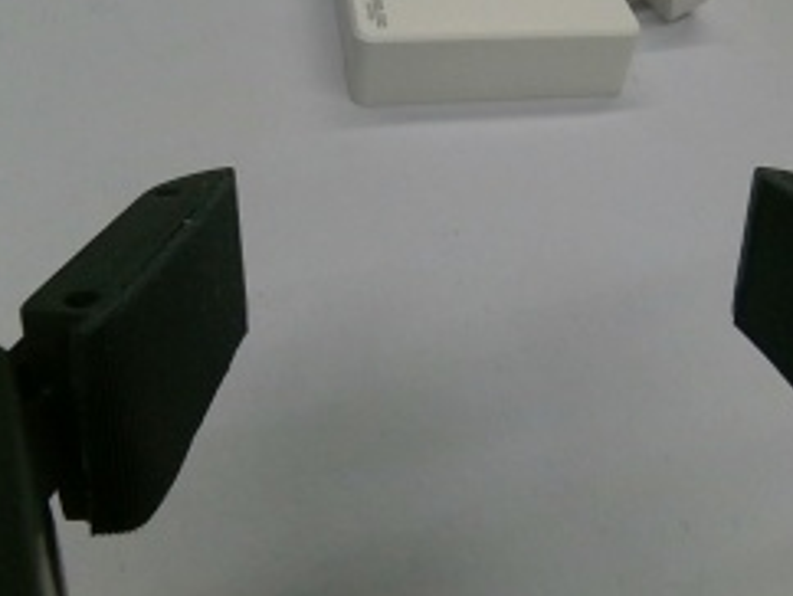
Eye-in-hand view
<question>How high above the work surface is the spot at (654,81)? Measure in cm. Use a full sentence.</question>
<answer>Measured up from the work surface, the spot at (654,81) is at 0.0 centimetres.</answer>
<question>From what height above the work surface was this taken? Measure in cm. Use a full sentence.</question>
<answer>The camera is 14.5 centimetres above the work surface.</answer>
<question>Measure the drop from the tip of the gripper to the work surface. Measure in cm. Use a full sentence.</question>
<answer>To bring its tips level with the work surface, the hand must descend 5.7 centimetres.</answer>
